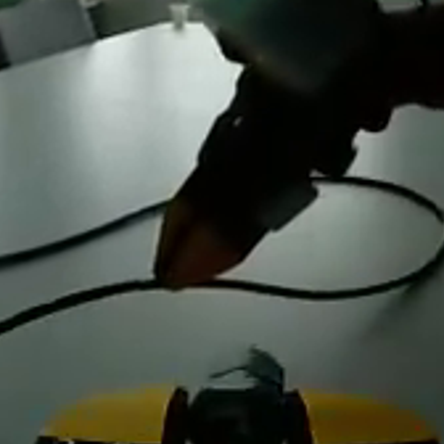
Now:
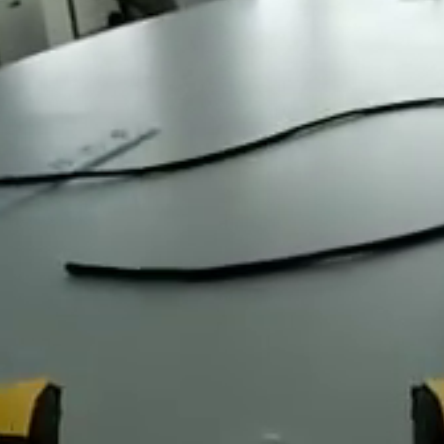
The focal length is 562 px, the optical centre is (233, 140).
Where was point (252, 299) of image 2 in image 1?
hidden
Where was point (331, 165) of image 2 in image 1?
hidden
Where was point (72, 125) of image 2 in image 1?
out of view
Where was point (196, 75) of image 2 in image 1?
[28, 148]
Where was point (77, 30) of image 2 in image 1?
out of view
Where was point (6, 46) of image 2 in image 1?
out of view
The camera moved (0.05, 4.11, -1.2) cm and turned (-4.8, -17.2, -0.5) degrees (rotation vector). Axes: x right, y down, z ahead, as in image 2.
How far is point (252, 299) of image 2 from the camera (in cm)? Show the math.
Same point in image 1: hidden, so can't triangulate
Depth ≈ 33.8 cm
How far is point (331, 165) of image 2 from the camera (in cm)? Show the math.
Same point in image 1: hidden, so can't triangulate
Depth ≈ 50.1 cm
